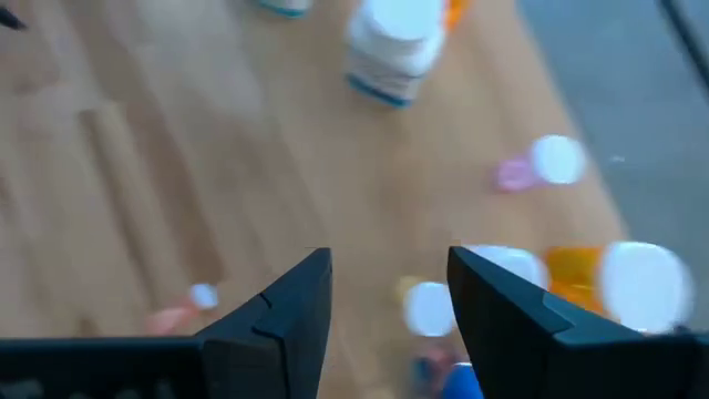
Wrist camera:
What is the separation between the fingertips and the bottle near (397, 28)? 4.6 in.
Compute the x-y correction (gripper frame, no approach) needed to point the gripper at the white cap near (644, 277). 5.3 in to the right; 1.8 in down.
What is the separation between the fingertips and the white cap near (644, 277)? 6.1 in.
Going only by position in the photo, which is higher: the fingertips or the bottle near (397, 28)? The bottle near (397, 28).
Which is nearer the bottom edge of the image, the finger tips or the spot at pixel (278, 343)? The spot at pixel (278, 343).
